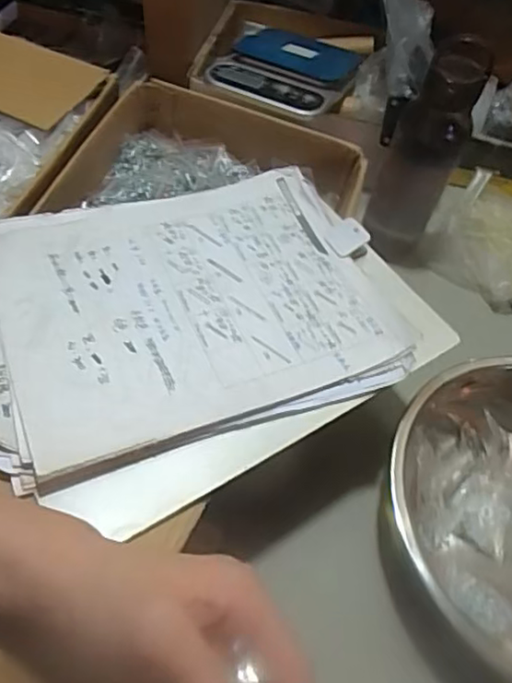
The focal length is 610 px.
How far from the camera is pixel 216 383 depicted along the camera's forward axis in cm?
42.5

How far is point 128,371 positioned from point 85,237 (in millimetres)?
131

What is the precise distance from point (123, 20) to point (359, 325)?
562mm

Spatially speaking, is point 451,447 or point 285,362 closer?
point 285,362

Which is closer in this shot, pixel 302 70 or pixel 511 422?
pixel 511 422

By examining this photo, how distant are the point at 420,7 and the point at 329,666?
0.620 meters

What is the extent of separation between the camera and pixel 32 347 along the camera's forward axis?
41.7 cm

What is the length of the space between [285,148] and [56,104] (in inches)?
9.66

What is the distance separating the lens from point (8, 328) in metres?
0.421

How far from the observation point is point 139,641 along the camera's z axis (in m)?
0.266

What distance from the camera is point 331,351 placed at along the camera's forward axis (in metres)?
0.458

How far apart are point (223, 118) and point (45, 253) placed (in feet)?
0.856

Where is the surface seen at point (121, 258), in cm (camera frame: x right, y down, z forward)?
(-10.8, -6.7, 47.6)

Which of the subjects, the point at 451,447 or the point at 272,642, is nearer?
the point at 272,642

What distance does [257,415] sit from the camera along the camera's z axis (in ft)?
1.379

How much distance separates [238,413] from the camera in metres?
0.415

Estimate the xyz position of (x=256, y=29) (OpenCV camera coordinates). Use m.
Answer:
(0.001, -0.412, 0.759)

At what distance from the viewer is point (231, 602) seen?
0.296 metres

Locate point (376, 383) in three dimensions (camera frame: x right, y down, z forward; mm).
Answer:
(84, 28, 452)

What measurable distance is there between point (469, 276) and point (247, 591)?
1.583ft

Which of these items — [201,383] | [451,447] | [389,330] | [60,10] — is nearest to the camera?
[201,383]

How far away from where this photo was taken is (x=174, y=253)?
489 millimetres

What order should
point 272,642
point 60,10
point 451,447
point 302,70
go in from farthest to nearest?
point 60,10 → point 302,70 → point 451,447 → point 272,642
